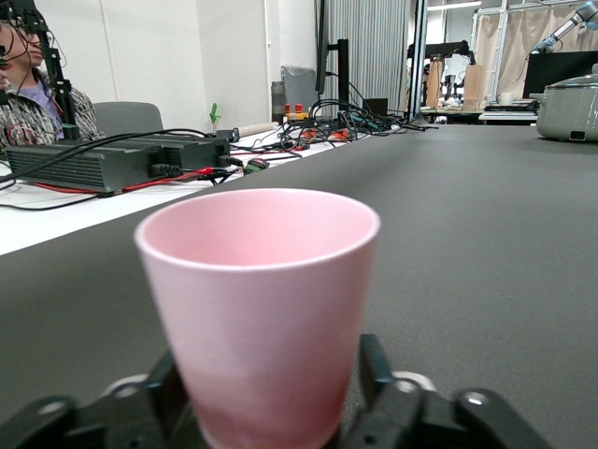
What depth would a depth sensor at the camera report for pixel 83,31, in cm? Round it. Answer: 201 cm.
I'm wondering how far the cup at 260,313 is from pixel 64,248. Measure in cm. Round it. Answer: 30 cm.
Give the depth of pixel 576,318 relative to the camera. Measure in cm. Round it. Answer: 20 cm.
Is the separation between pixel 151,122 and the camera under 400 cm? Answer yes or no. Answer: Yes.
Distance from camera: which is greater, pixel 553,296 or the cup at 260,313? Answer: Pixel 553,296.
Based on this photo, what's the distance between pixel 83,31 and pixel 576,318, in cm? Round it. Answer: 255 cm.
